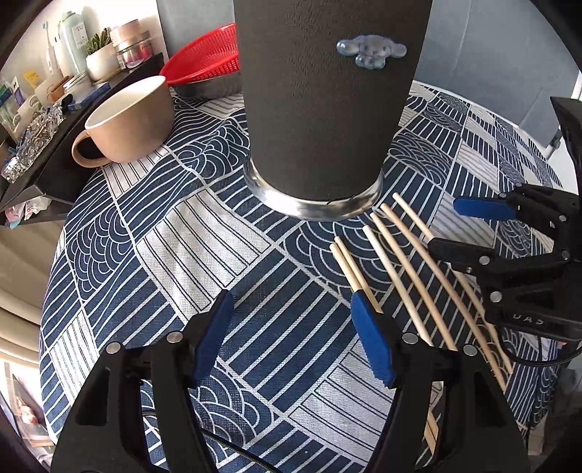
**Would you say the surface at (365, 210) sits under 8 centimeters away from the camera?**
Nope

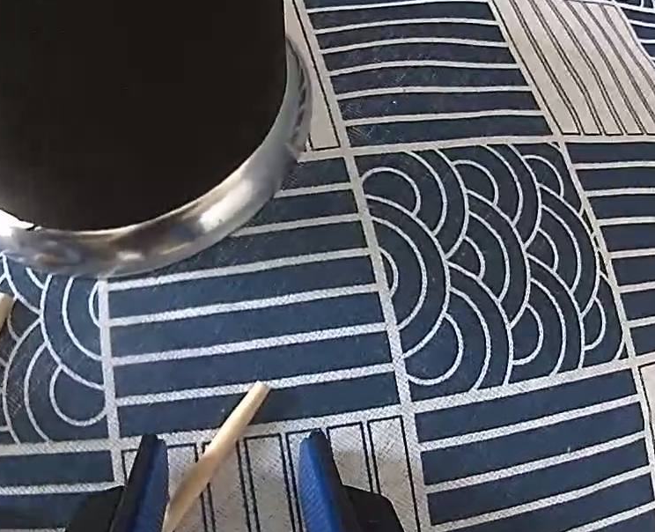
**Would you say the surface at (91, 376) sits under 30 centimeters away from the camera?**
Yep

